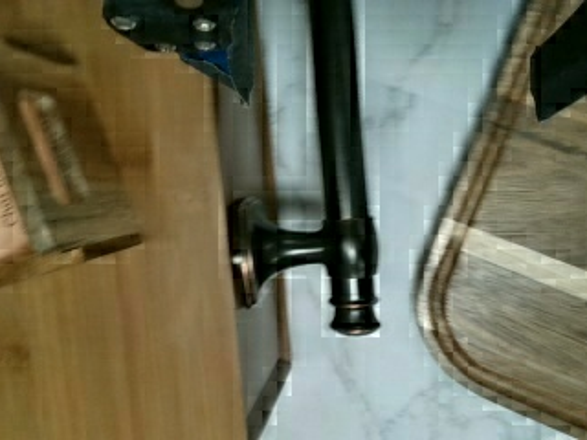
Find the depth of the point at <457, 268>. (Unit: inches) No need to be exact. The point at <457, 268> sits about 13 inches away.
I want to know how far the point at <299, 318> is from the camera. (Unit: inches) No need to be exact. Roughly 14 inches from the viewpoint.
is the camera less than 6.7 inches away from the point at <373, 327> no
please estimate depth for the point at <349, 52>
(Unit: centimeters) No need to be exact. It's about 25 centimeters away.
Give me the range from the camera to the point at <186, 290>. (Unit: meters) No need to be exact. Somewhere near 0.23 meters.
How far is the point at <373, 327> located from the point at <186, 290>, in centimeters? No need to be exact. It comes to 9 centimeters.
